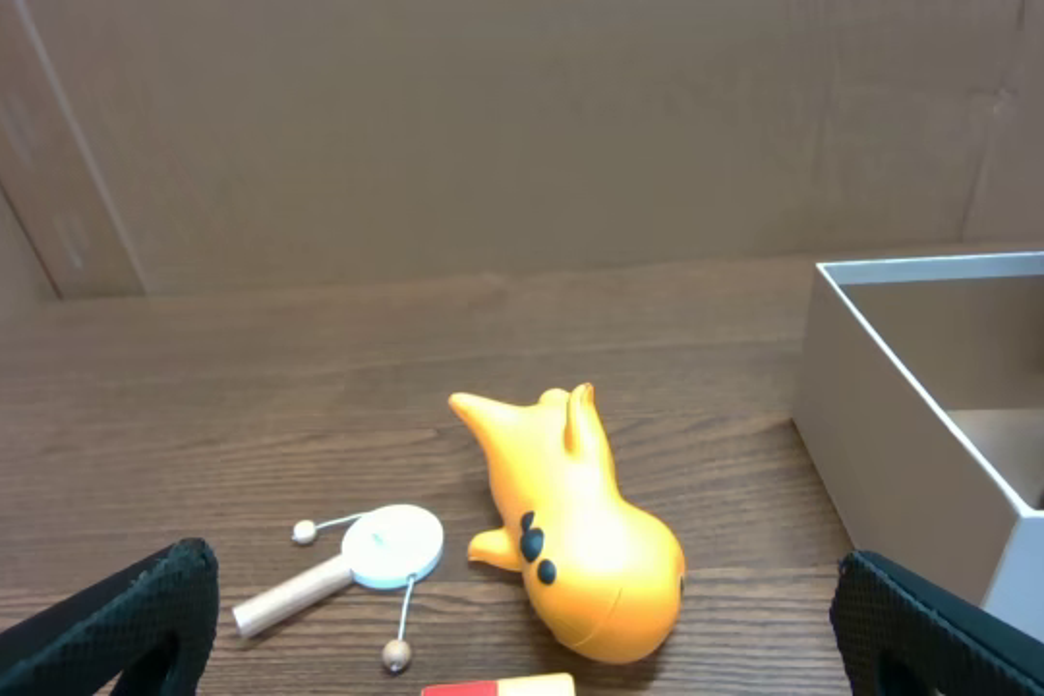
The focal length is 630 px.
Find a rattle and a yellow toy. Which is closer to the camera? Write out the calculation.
Rattle: pixel (395, 538), depth ≈ 31.2 cm
Yellow toy: pixel (592, 550), depth ≈ 23.6 cm
Comparison: 23.6 < 31.2
Closer to the camera: yellow toy
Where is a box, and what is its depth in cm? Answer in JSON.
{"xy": [965, 347], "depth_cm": 35.0}
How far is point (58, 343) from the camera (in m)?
0.563
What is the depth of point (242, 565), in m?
0.320
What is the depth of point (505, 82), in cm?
52.3
